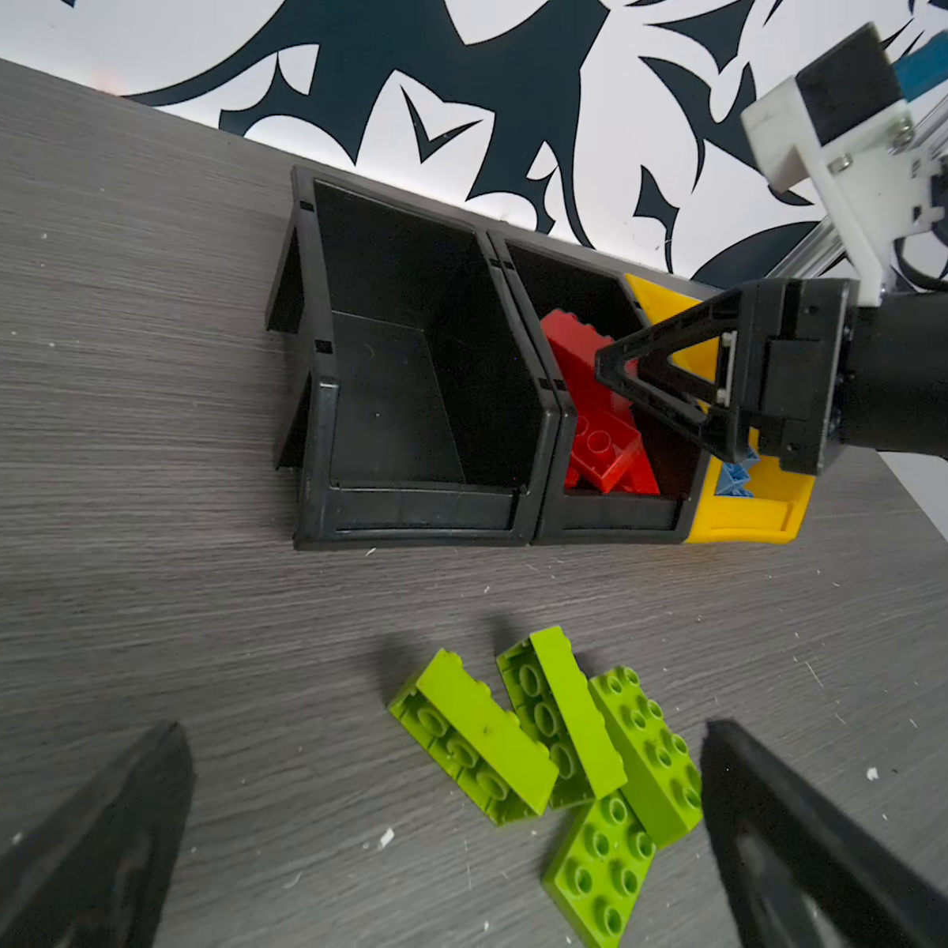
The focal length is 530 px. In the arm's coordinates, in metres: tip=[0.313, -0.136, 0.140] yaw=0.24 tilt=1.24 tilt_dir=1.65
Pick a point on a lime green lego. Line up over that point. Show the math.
Lime green lego: at (554, 709)
Where the gripper would land: (274, 865)
Offset right in the picture: about 0.106 m
Offset up in the picture: about 0.054 m
Picture right, in the arm's axes = (cos(yaw), sin(yaw)) = (cos(0.24), sin(0.24)) = (0.971, 0.238)
Picture up, in the arm's axes = (-sin(yaw), cos(yaw)) = (-0.238, 0.971)
Move = offset right * picture right + offset up * picture up = 0.106 * (0.971, 0.238) + 0.054 * (-0.238, 0.971) = (0.090, 0.078) m
Goal = tip + move = (0.313, -0.136) + (0.090, 0.078) = (0.403, -0.058) m
Distance to move = sqrt(0.090^2 + 0.078^2) = 0.119 m
Lined up already (within 0.02 m)? 0.119 >= 0.02, so no
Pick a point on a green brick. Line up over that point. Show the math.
Green brick: at (665, 781)
Where the gripper would land: (274, 865)
Offset right in the picture: about 0.153 m
Offset up in the picture: about 0.029 m
Picture right, in the arm's axes = (cos(yaw), sin(yaw)) = (cos(0.24), sin(0.24)) = (0.971, 0.238)
Picture up, in the arm's axes = (-sin(yaw), cos(yaw)) = (-0.238, 0.971)
Move = offset right * picture right + offset up * picture up = 0.153 * (0.971, 0.238) + 0.029 * (-0.238, 0.971) = (0.142, 0.065) m
Goal = tip + move = (0.313, -0.136) + (0.142, 0.065) = (0.455, -0.071) m
Distance to move = sqrt(0.142^2 + 0.065^2) = 0.156 m
Lined up already (within 0.02 m)? 0.156 >= 0.02, so no
